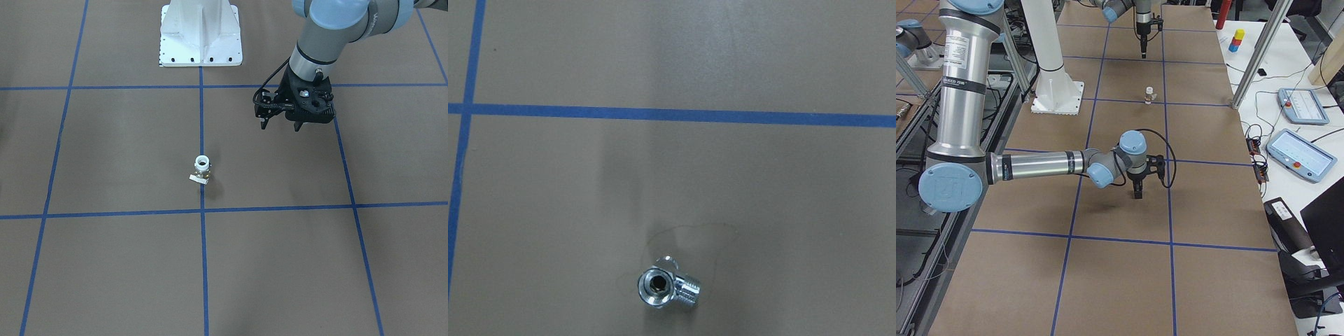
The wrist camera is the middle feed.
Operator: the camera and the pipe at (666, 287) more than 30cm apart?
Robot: No
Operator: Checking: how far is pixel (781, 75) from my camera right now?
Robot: Approx. 27.2cm
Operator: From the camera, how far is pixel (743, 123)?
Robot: Approx. 27.1cm
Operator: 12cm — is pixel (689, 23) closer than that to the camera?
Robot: No
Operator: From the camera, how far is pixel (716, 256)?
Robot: Approx. 26.3cm
